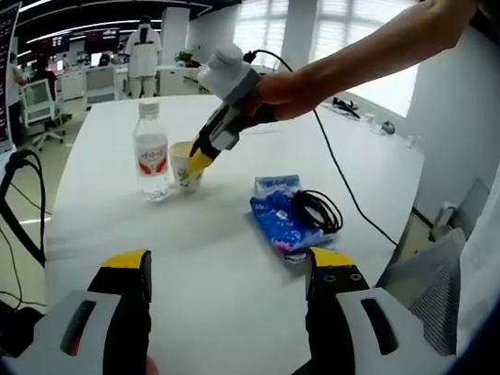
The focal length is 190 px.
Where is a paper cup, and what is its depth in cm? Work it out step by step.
Pixel: (188, 181)
Endpoints: (180, 142), (192, 192)
Size in pixels = √((192 - 180)² + (192 - 142)²) = 51 px
True size ≈ 9.8 cm
Distance = focal length · true size / size in pixels = 190 · 9.8 / 51 = 36.5 cm
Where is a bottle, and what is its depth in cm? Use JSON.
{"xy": [151, 148], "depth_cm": 27.5}
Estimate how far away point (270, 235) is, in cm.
28.4
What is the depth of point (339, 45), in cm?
208.1
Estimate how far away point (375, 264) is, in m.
0.25
